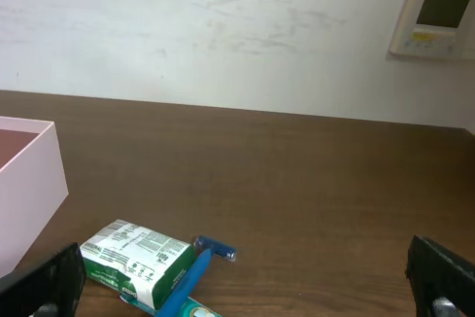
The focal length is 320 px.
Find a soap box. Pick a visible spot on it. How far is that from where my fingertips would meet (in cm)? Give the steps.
Where the fingertips would meet: pixel (233, 259), depth ≈ 9.5 cm
Soap box: pixel (138, 261), depth ≈ 24.8 cm
Ahead = object depth − fingertip depth = 24.8 − 9.5 = 15.3 cm
Right of the fingertips ≈ -7.5 cm
Down from the fingertips ≈ 5.8 cm
Distance = √(ahead² + right² + down²) = √(15.3² + (-7.5)² + 5.8²) = 18.0 cm
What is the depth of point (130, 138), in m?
0.487
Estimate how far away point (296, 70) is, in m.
0.598
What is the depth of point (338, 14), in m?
0.548
